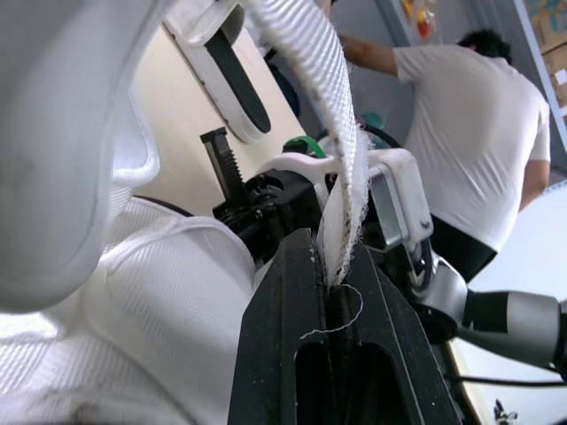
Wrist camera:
Prompt: camera to pixel (432, 60) longer than camera to pixel (164, 73)?
Response: yep

Prompt: Identify the one closer to the camera: pixel (398, 328) or pixel (236, 93).
Response: pixel (398, 328)

Prompt: What distance separates pixel (546, 318) from the camera?
Response: 12 inches

Prompt: Quick one: depth of pixel (464, 331)?
Response: 13 inches

Prompt: What distance is there between pixel (432, 147) and pixel (164, 73)?
Response: 37 inches

